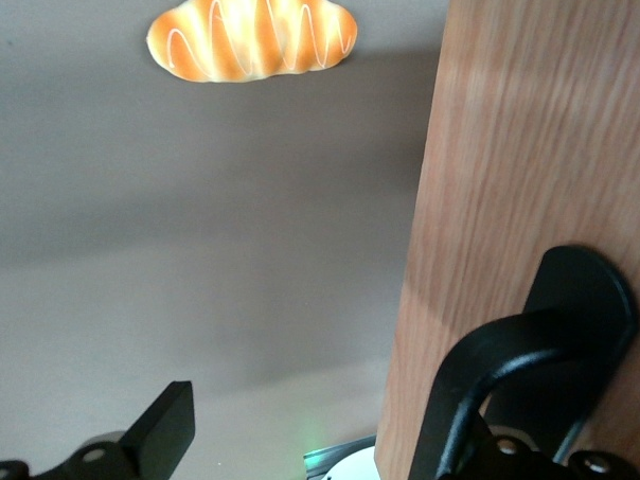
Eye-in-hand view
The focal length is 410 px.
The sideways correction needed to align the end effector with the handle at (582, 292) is 3 inches right.
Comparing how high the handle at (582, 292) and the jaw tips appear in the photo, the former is higher.
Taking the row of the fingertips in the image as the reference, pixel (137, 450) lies below it.
